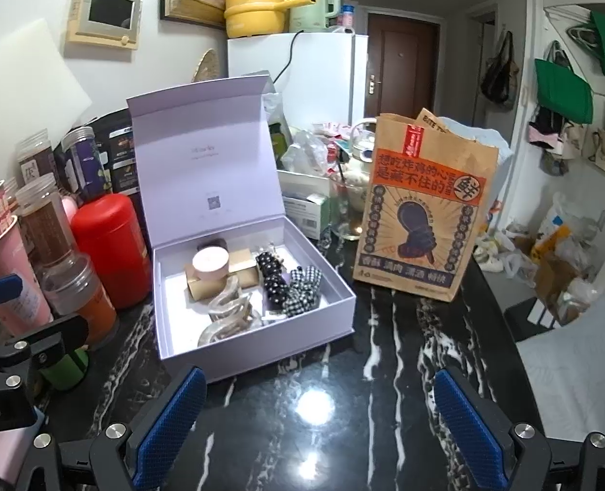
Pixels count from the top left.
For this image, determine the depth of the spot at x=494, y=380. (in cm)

Approx. 27.3 cm.

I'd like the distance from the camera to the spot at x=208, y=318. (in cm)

Approx. 37.0 cm.

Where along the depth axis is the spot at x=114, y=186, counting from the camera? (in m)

Approx. 0.411 m.

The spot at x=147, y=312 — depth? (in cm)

Approx. 38.4 cm.

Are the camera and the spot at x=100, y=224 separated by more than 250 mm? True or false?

True.

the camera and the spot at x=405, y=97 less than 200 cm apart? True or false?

False.

